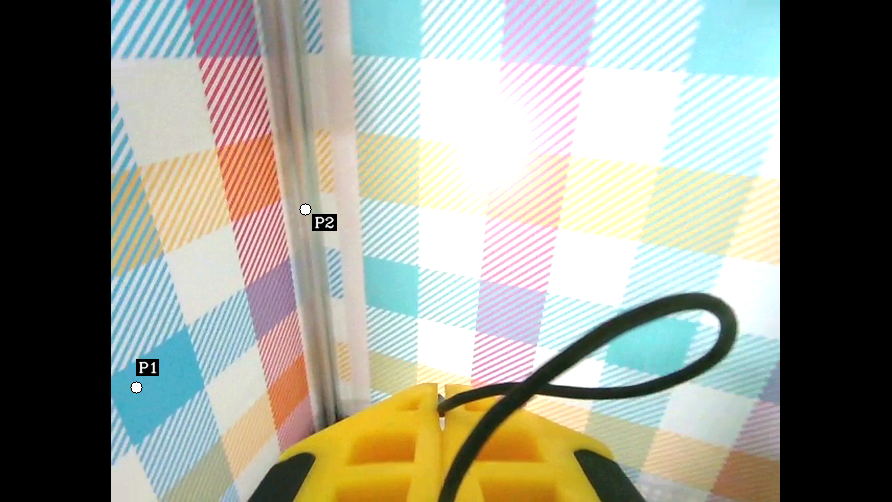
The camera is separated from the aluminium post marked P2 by 57 cm.
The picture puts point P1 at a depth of 39 cm.
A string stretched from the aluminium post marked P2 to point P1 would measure 28 cm.
